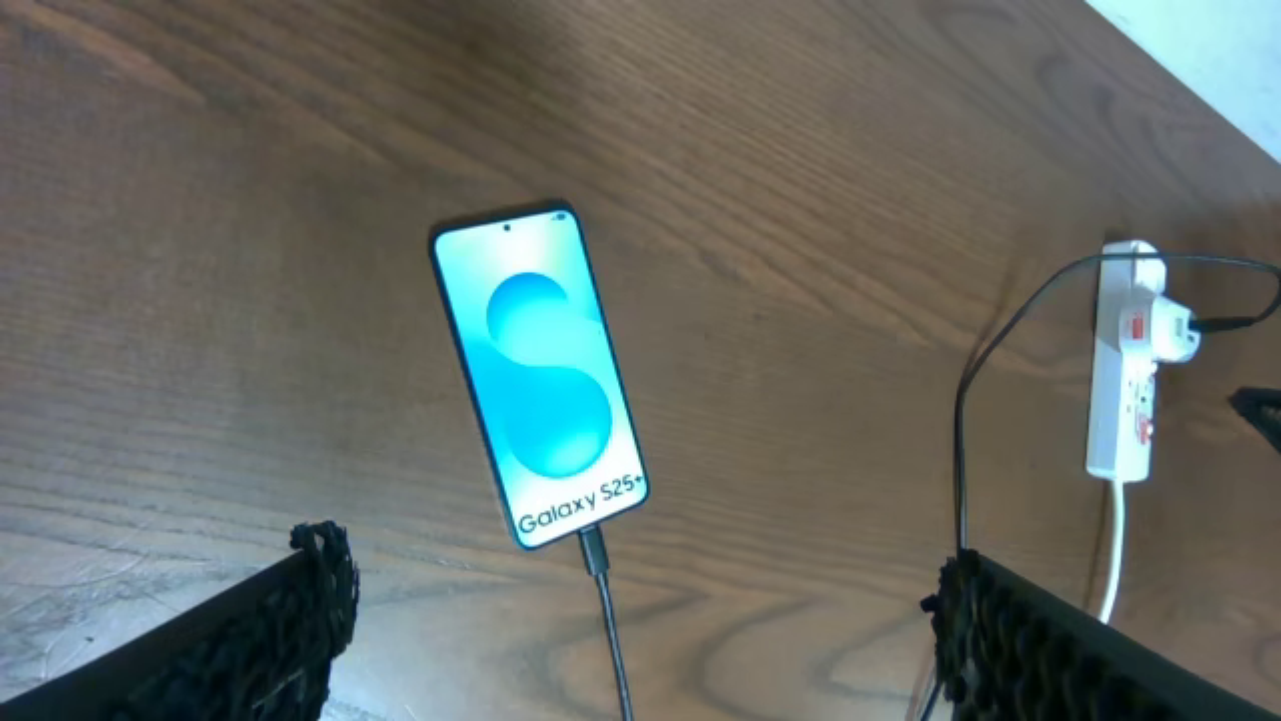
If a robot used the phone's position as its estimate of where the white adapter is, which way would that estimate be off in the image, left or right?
left

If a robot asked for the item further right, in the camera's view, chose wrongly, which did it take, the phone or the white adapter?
the phone

